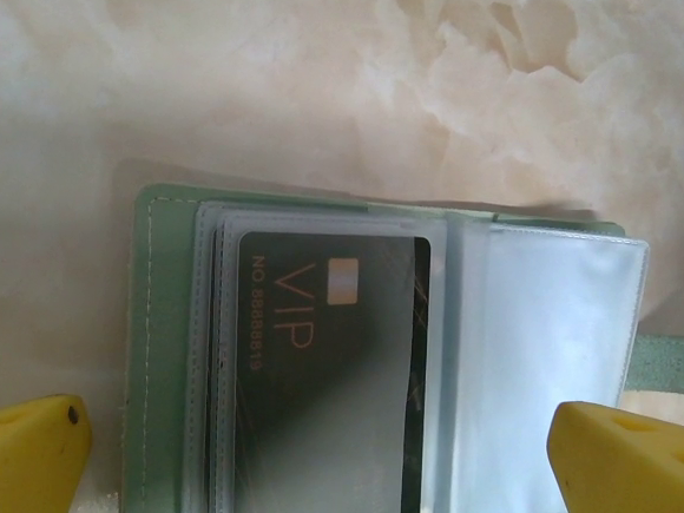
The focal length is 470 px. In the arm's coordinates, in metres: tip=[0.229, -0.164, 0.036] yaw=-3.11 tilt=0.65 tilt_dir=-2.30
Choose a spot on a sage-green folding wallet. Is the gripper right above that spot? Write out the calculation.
Sage-green folding wallet: at (486, 387)
Where the gripper would land: (292, 403)
Offset right in the picture ≈ 0.062 m
Offset up in the picture ≈ -0.005 m, after correcting for the viewing angle (in raw pixels, the point is above the landing spot)
Picture right, in the arm's axes = (cos(yaw), sin(yaw)) = (cos(-3.11), sin(-3.11)) = (-1.000, -0.032)
Picture up, in the arm's axes = (-sin(yaw), cos(yaw)) = (0.032, -1.000)
Move = offset right × picture right + offset up × picture up = 0.062 × (-1.000, -0.032) + (-0.005) × (0.032, -1.000) = (-0.062, 0.003) m
Goal = tip + move = (0.229, -0.164) + (-0.062, 0.003) = (0.167, -0.161) m
Length of the move = √((-0.062)² + 0.003²) = 0.062 m
Lined up (within 0.02 m)? 0.062 ≥ 0.02, so no
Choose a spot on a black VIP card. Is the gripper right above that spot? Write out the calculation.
Black VIP card: at (331, 310)
Where the gripper would land: (292, 403)
Offset right in the picture ≈ 0.010 m
Offset up in the picture ≈ 0.021 m
Picture right, in the arm's axes = (cos(yaw), sin(yaw)) = (cos(-3.11), sin(-3.11)) = (-1.000, -0.032)
Picture up, in the arm's axes = (-sin(yaw), cos(yaw)) = (0.032, -1.000)
Move = offset right × picture right + offset up × picture up = 0.010 × (-1.000, -0.032) + 0.021 × (0.032, -1.000) = (-0.009, -0.021) m
Goal = tip + move = (0.229, -0.164) + (-0.009, -0.021) = (0.220, -0.185) m
Length of the move = √((-0.009)² + (-0.021)²) = 0.023 m
Lined up (within 0.02 m)? 0.023 ≥ 0.02, so no
